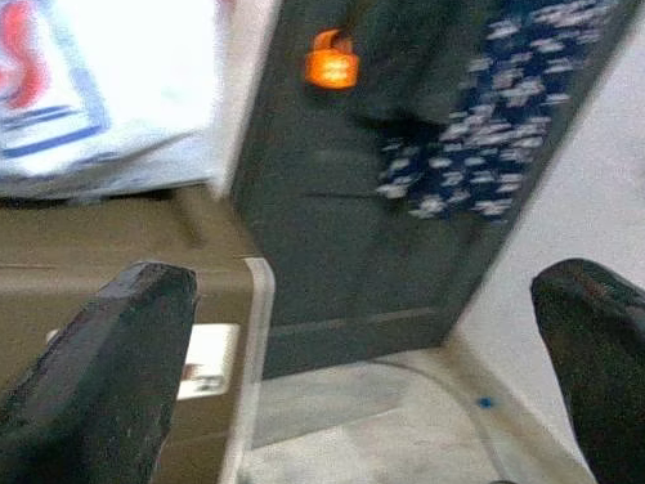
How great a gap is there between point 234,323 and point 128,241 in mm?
93

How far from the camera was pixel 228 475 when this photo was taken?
36.0 cm

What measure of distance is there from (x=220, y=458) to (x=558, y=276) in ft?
1.019

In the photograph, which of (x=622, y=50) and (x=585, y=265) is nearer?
(x=585, y=265)

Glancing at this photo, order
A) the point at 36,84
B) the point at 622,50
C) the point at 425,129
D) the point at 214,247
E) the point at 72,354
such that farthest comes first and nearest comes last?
the point at 622,50 > the point at 425,129 > the point at 214,247 > the point at 36,84 > the point at 72,354

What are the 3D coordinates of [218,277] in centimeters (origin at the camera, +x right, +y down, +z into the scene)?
(-6.5, 2.2, 32.6)

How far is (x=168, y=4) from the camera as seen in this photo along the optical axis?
1.156 ft

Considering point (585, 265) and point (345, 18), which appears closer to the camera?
point (585, 265)

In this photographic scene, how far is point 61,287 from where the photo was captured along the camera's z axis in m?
0.271

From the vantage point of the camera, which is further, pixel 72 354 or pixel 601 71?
pixel 601 71

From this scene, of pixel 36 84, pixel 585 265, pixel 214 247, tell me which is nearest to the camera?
pixel 585 265

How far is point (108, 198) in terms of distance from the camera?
1.225 ft

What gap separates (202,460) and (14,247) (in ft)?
0.577

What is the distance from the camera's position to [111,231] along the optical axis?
1.144 ft

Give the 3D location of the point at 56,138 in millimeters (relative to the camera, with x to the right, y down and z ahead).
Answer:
(-153, -59, 300)

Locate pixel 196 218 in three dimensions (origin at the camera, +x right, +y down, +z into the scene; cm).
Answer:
(-9.0, -1.7, 37.6)

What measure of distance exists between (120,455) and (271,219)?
0.851m

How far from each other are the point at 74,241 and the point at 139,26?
0.143 metres

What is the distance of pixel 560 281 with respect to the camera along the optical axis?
3.69 inches

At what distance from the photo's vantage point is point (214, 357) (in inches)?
12.58

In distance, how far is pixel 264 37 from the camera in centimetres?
72.5

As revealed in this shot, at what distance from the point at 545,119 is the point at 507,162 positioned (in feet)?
0.343

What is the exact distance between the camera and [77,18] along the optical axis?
0.303m
